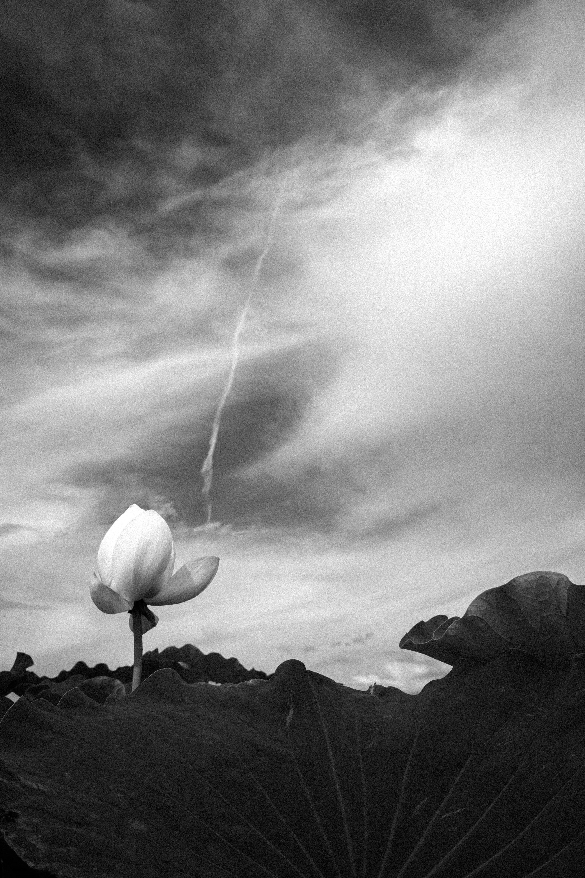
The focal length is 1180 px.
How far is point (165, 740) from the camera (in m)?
1.02
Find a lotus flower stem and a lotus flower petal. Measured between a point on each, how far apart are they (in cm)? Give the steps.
Lotus flower stem: at (137, 645), depth ≈ 148.6 cm
Lotus flower petal: at (141, 555), depth ≈ 148.2 cm
Offset across the image ≈ 11.5 cm
Depth offset = 148.6 - 148.2 = 0.4 cm
Distance = √(offset across the image² + depth offset²) = √(11.5² + 0.4²) = 11.5 cm
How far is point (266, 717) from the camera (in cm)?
107.1
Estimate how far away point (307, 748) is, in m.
1.04
